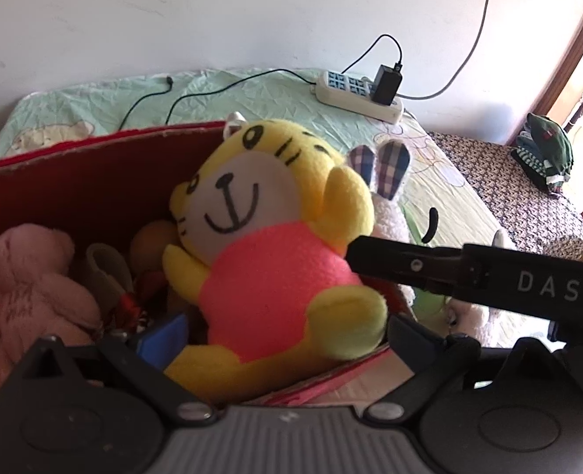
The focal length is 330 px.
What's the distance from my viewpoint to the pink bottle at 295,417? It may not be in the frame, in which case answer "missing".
missing
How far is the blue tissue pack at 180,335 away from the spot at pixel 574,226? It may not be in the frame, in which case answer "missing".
missing
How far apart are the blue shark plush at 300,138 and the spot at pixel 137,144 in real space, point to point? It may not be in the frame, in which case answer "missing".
missing
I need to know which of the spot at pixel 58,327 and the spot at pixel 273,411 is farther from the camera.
Looks like the spot at pixel 58,327.
